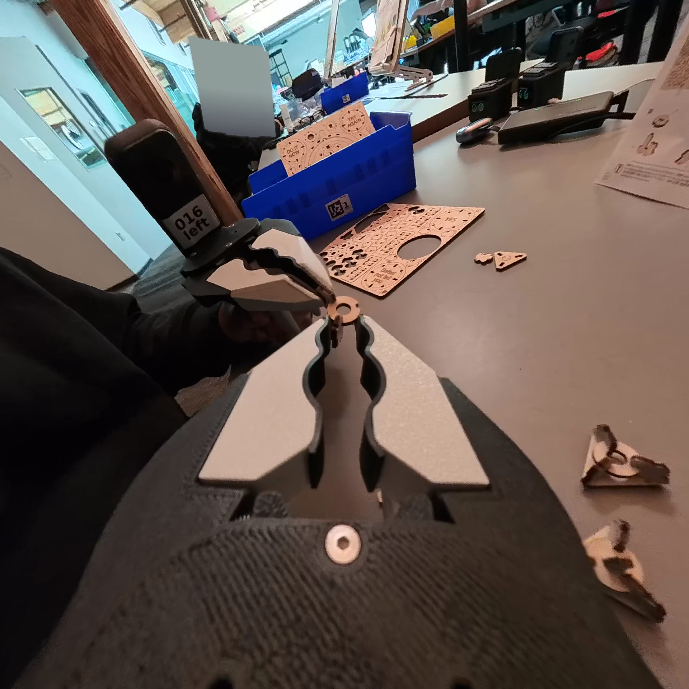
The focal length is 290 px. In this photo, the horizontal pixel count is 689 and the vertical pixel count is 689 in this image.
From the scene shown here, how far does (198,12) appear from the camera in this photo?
13.946 ft

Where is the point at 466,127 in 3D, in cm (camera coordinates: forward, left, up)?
(52.0, -22.0, 39.0)

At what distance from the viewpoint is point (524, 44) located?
7.763 feet

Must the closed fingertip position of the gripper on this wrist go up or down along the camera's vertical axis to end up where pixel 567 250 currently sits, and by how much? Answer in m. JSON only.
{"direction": "up", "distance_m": 0.070}

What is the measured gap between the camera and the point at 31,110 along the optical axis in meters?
3.04

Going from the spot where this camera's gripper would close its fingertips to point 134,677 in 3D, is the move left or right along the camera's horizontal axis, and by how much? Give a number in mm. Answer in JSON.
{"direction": "left", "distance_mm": 27}

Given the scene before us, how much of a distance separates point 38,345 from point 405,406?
308mm

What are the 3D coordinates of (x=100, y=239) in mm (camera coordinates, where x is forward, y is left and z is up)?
(3264, 2753, 1181)

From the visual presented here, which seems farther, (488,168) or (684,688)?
(488,168)

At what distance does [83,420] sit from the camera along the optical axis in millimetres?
237

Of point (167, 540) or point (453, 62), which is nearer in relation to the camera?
point (167, 540)

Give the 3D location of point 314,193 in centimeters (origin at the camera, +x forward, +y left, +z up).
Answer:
(44.9, 4.6, 23.5)

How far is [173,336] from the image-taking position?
322 millimetres

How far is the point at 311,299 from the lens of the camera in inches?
6.08

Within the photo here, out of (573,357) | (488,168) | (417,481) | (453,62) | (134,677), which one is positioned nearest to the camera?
(134,677)

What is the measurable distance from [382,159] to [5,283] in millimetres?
456

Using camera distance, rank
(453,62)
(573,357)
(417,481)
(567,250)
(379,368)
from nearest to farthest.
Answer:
(417,481)
(379,368)
(573,357)
(567,250)
(453,62)

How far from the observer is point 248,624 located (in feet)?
0.14

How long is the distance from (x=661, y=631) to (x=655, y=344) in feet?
0.48

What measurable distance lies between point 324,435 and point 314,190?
15.02 inches

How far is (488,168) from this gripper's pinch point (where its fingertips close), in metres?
0.44

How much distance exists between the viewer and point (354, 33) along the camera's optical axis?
429.1cm

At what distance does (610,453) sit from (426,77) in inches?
52.16

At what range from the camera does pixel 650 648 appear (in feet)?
0.35

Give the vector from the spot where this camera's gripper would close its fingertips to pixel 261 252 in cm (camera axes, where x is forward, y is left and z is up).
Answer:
(5.0, 5.9, 5.0)

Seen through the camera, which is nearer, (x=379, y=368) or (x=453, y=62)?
(x=379, y=368)

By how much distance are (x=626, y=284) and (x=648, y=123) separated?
0.18m
